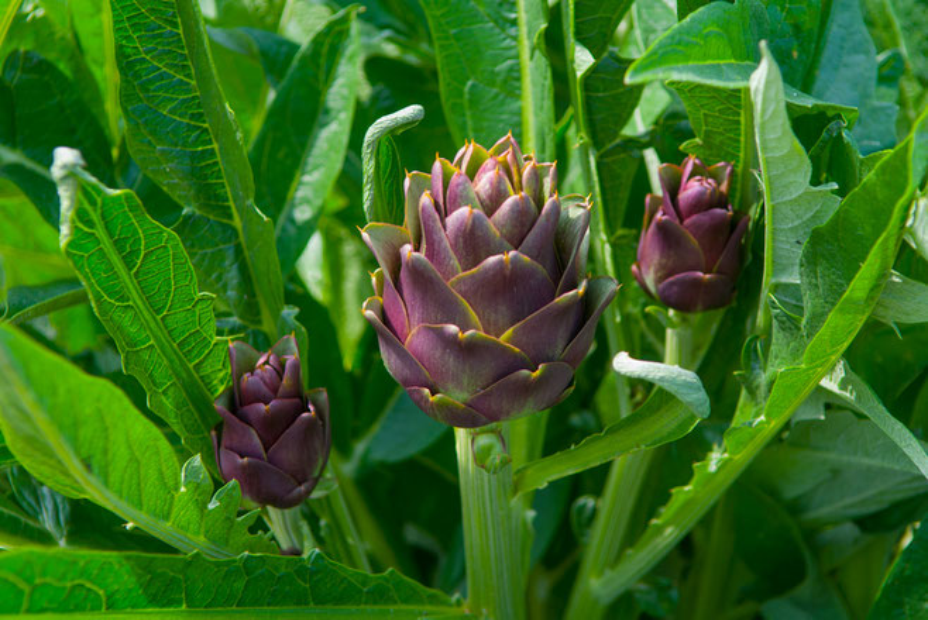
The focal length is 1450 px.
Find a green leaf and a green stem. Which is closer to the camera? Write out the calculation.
Green leaf: at (144, 300), depth ≈ 54.9 cm
Green stem: at (342, 529), depth ≈ 63.2 cm
Depths: 54.9 < 63.2
Closer to the camera: green leaf
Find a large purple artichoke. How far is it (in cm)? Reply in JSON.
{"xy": [484, 288], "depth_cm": 50.5}
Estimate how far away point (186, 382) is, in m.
0.575
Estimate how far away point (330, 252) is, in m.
0.798
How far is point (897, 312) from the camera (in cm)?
53.6
